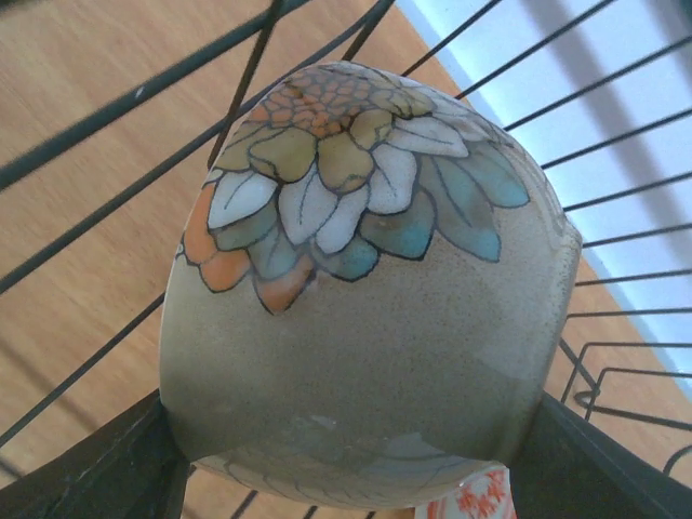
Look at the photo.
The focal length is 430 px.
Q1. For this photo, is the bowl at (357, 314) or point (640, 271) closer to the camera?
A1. bowl at (357, 314)

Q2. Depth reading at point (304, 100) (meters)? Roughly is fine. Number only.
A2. 0.08

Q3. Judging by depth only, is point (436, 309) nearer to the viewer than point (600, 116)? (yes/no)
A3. yes

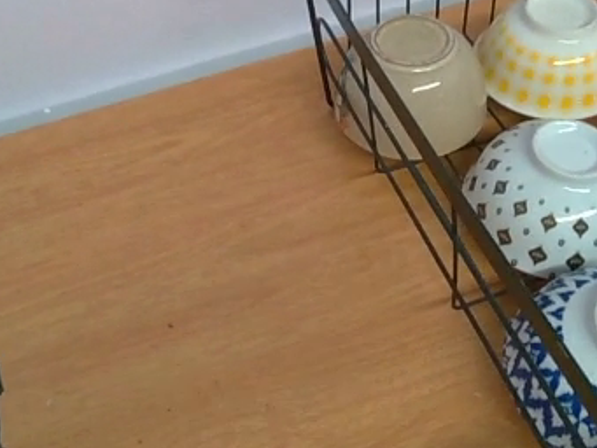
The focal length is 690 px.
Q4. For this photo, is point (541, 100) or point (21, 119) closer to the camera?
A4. point (541, 100)

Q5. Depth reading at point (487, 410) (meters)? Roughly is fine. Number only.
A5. 0.40

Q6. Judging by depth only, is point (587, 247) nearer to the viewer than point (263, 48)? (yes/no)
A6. yes

